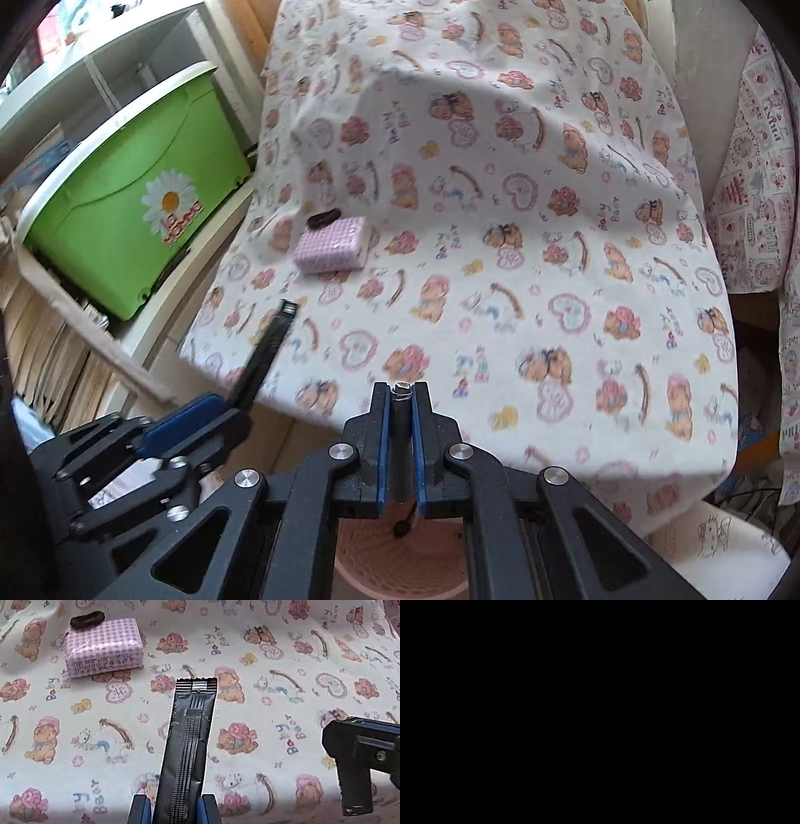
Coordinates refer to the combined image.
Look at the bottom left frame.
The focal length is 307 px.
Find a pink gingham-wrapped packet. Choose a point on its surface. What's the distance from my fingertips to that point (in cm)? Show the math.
Where the fingertips would meet: pixel (169, 805), depth ≈ 13.1 cm
Pink gingham-wrapped packet: pixel (104, 646), depth ≈ 27.0 cm
Ahead = object depth - fingertip depth = 27.0 - 13.1 = 13.9 cm
Right of the fingertips ≈ -6.0 cm
Down from the fingertips ≈ -10.8 cm
Distance = √(ahead² + right² + down²) = √(13.9² + (-6.0)² + (-10.8)²) = 18.6 cm
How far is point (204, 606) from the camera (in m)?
0.314
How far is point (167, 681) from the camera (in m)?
0.282
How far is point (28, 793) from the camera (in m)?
0.206
